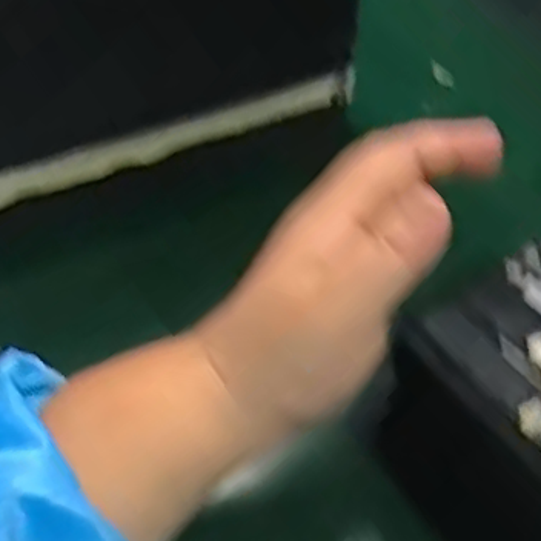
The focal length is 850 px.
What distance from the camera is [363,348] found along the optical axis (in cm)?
27.4

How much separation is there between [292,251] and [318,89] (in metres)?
0.235

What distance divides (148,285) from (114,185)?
8.7 cm

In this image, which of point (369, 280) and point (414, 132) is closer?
point (369, 280)

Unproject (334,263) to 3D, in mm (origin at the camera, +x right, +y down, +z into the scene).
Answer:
(20, -2, 276)

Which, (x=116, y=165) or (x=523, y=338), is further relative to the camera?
(x=116, y=165)

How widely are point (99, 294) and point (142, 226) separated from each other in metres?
0.055

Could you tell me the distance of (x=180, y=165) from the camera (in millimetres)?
479

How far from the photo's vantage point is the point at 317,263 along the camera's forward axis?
0.280 meters

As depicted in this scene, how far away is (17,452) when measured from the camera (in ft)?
0.838

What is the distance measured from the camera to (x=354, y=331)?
0.269m

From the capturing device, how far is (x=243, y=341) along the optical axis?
0.283m

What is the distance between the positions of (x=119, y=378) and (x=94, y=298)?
0.228 m

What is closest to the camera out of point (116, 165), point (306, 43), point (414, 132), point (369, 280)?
point (369, 280)

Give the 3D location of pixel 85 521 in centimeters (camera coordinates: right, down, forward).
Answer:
(-5.6, 7.5, 25.6)

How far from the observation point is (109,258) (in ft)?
1.613

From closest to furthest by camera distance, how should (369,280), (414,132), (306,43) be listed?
1. (369,280)
2. (414,132)
3. (306,43)

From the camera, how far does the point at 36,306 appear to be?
506mm

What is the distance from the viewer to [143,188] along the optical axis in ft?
1.547

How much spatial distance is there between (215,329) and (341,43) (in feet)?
0.846

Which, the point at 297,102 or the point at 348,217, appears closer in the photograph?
the point at 348,217

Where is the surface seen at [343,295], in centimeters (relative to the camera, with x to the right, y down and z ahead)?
(2.3, 0.8, 27.0)

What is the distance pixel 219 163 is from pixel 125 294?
10.1 cm
